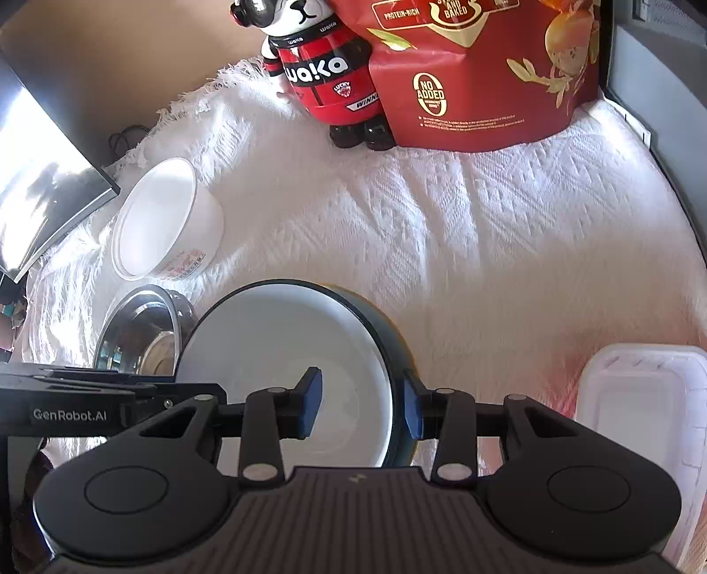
[request] How far is the spot at [281, 69] to the bowl at [274, 345]?
[A] 392 millimetres
[B] 276 millimetres
[reply] [B]
[request] What is the depth value of the bowl at [274, 345]?
[A] 356 millimetres
[B] 171 millimetres
[C] 82 millimetres
[D] 39 millimetres
[reply] [B]
[request] Camera distance of the spot at [327, 530]?
[A] 26 millimetres
[B] 43 millimetres
[reply] [B]
[request] The spot at [328, 57] — depth?
[A] 218 millimetres
[B] 108 millimetres
[reply] [A]
[request] So how far away from us is the spot at [277, 63] in this picture?
[A] 26 millimetres
[B] 121 millimetres
[C] 258 millimetres
[D] 56 millimetres
[reply] [C]
